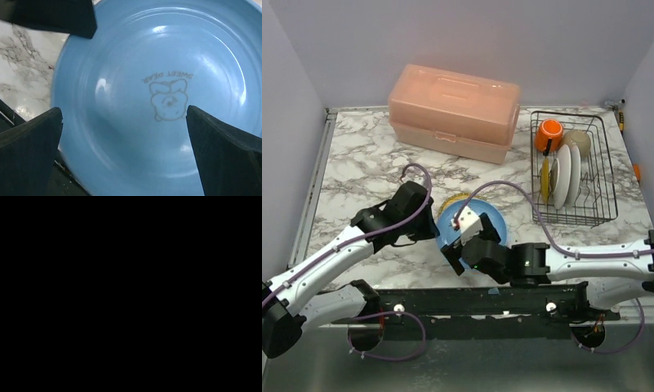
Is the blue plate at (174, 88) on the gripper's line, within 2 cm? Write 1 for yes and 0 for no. 0
